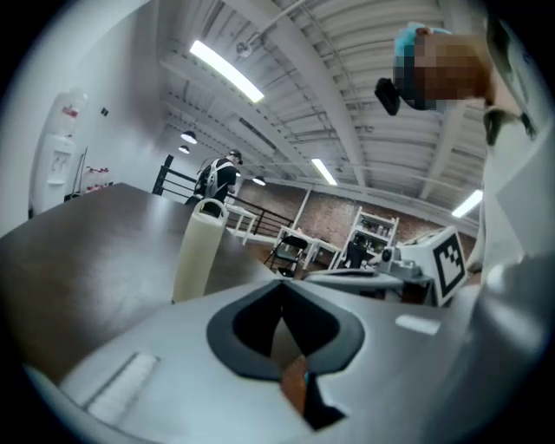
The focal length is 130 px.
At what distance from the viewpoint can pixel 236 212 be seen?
231.1 cm

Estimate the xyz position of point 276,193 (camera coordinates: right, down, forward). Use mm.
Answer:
(-109, -980, 5347)

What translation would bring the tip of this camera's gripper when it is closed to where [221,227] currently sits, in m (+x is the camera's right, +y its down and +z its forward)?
(-0.094, -0.038, 0.077)

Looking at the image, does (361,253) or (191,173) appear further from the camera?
(191,173)

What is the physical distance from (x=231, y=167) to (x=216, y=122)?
3115 mm

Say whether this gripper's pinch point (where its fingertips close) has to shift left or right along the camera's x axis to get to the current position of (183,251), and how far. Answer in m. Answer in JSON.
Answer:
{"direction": "left", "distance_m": 0.155}

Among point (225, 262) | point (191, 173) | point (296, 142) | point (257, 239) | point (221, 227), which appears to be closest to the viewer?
point (221, 227)

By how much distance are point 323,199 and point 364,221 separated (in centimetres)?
159.1

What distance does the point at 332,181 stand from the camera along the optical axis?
306.4 centimetres

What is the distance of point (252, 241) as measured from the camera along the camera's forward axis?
343.7 cm

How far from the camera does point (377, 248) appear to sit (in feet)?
8.18

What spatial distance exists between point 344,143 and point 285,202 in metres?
3.24

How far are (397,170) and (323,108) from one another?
1.98m

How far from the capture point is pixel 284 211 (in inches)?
191.65

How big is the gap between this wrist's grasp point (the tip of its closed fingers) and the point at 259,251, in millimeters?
2890

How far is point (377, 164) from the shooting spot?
91.48 inches

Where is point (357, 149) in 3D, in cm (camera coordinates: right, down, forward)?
(147.1, -126.9, 207.2)

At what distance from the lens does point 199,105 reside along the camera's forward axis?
252.0 cm

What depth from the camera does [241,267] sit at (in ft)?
1.42

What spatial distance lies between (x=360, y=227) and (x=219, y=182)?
3009 millimetres

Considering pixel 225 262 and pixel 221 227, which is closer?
pixel 221 227

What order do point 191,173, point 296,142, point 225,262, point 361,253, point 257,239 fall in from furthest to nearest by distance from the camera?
point 191,173, point 257,239, point 296,142, point 361,253, point 225,262

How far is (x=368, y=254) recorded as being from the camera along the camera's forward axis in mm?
2511

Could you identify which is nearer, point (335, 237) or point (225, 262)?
point (225, 262)

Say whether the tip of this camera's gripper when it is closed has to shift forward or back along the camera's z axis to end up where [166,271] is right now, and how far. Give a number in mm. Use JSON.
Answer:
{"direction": "forward", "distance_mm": 125}

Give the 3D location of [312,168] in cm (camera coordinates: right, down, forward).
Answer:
(104.2, -150.9, 383.7)

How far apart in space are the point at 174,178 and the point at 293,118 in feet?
15.16
